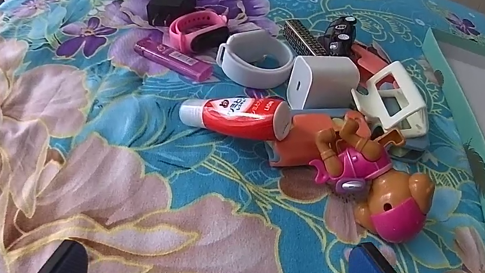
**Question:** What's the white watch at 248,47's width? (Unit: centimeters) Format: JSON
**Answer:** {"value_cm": 5.6}

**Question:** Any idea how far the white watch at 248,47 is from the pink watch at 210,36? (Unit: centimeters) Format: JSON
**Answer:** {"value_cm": 4.5}

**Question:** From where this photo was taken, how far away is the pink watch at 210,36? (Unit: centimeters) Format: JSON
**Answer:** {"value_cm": 27.1}

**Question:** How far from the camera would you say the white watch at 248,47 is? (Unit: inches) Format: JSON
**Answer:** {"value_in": 9.7}

